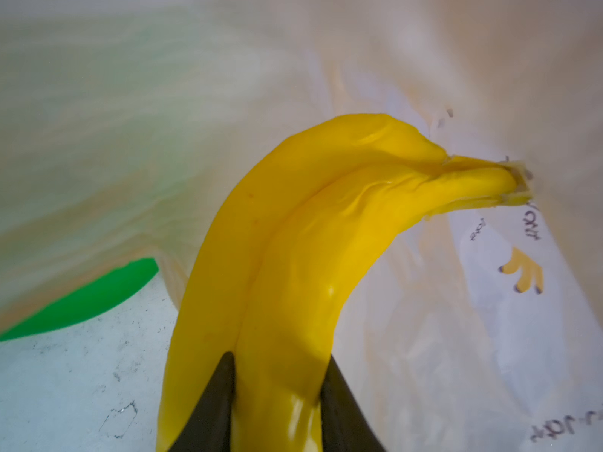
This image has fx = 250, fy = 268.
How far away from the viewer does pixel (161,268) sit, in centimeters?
22.0 centimeters.
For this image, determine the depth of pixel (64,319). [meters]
0.168 meters.
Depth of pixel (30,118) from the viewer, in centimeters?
16.2 centimeters.
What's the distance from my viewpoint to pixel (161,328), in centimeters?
21.4 centimeters.
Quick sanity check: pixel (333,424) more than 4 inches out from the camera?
No.
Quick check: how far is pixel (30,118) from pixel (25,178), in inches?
1.6 inches.
